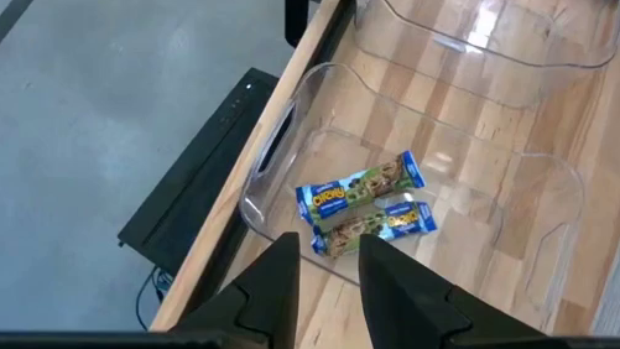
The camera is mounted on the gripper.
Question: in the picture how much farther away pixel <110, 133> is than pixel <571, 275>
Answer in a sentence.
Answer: Pixel <110, 133> is farther by 38.1 inches.

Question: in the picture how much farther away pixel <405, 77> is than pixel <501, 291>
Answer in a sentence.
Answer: Pixel <405, 77> is farther by 3.0 inches.

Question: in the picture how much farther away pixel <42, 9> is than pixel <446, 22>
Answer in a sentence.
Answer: Pixel <42, 9> is farther by 41.0 inches.

